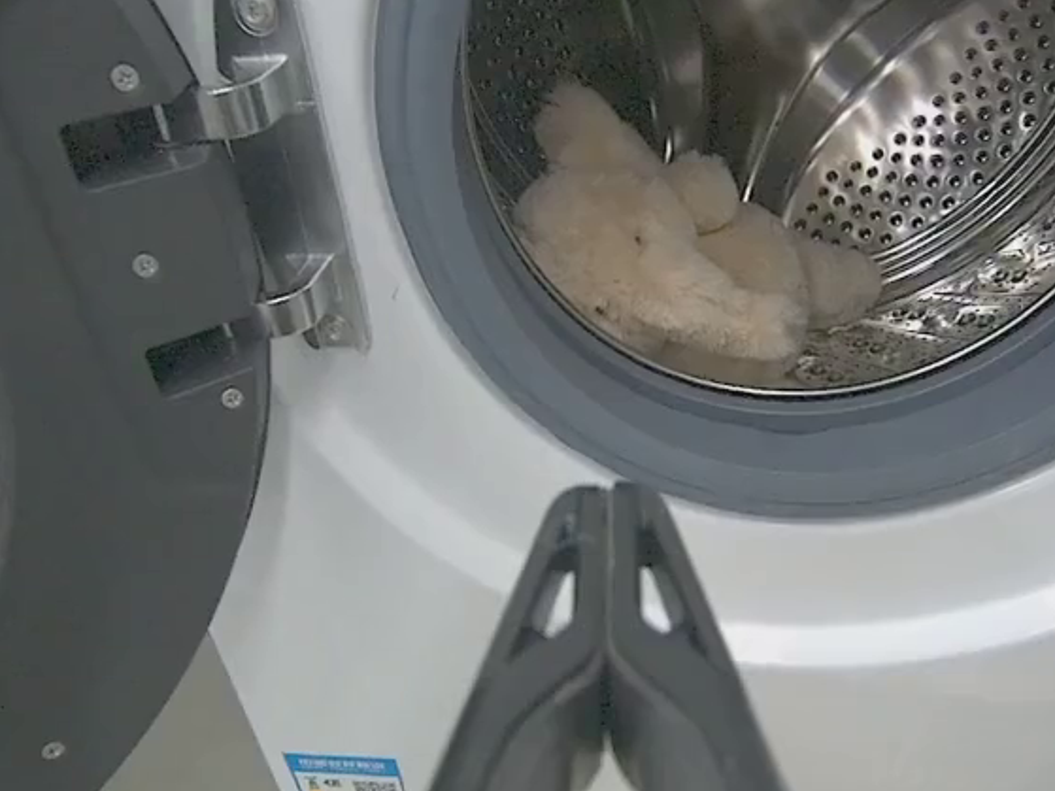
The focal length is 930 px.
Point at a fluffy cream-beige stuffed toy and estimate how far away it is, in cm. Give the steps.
Location: (674, 259)
Edges: (547, 170), (805, 341)
Size in the image = √((805 − 547)² + (341 − 170)²) = 310 px
True size ≈ 16.7 cm
Distance = focal length × true size / size in the image = 930 × 16.7 / 310 = 50.1 cm
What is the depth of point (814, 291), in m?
0.588
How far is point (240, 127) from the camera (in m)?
0.310
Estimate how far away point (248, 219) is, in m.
0.322
